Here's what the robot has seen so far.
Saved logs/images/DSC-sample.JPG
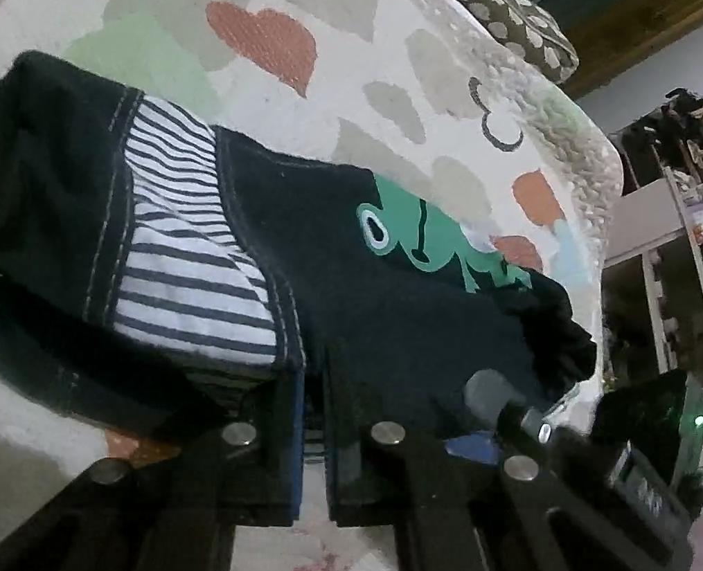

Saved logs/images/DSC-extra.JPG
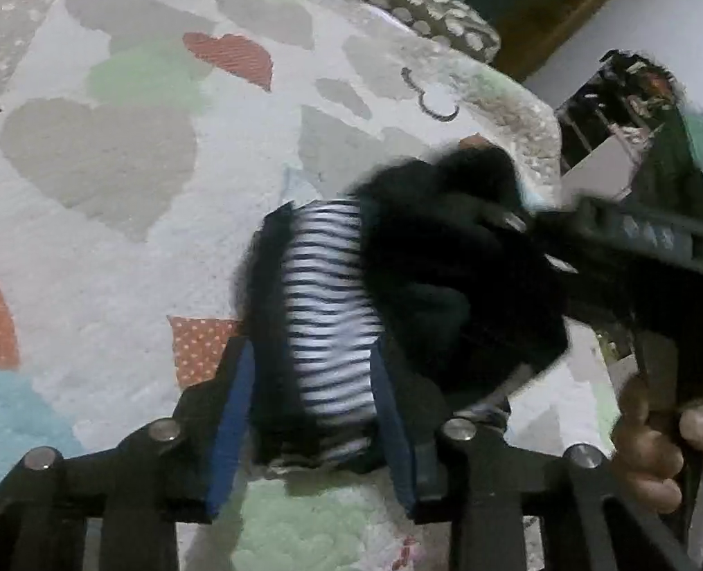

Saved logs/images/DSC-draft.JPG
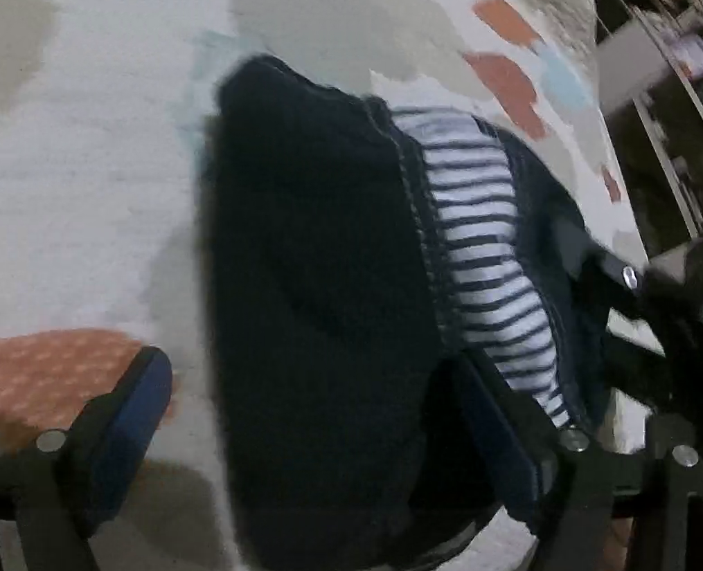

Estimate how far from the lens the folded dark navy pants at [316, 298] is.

11.7cm

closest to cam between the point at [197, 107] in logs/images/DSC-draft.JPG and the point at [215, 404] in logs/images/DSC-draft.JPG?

the point at [215, 404] in logs/images/DSC-draft.JPG

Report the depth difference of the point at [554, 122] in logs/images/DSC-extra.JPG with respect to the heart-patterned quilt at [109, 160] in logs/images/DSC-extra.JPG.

43.4cm

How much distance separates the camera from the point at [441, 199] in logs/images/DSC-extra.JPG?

17.2cm

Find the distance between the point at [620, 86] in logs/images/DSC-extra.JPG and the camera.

172.5cm

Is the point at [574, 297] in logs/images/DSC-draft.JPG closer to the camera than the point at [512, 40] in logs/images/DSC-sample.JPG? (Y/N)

Y

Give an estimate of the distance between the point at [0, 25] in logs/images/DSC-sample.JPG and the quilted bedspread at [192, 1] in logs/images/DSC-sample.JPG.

13.3cm

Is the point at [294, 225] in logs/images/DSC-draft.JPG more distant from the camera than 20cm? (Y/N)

N

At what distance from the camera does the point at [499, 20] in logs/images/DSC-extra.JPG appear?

276.3cm

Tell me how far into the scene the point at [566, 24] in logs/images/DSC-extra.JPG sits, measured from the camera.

214.5cm

